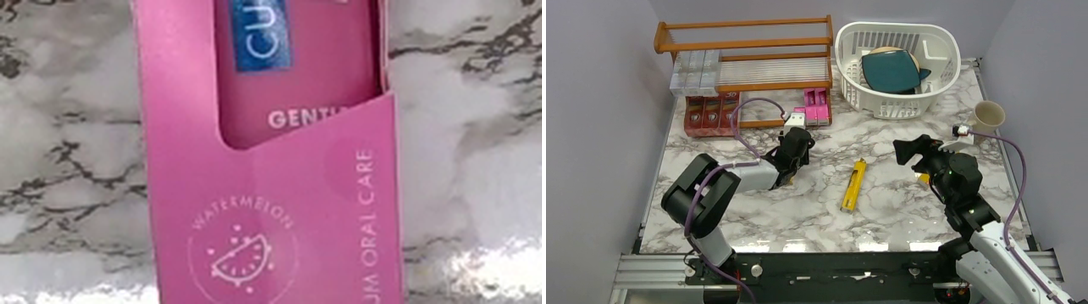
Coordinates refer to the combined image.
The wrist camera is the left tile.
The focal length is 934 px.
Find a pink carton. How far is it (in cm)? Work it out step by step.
Pixel: (267, 65)
Endpoints: (145, 132), (394, 113)
Apparent size = √((394 - 145)² + (132 - 113)²) = 250 px
Physical size ≈ 3.5 cm
Distance from the camera = focal length × physical size / apparent size = 934 × 3.5 / 250 = 13.1 cm
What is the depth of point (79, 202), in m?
0.169
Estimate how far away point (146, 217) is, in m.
0.170
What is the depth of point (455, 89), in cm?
17.5
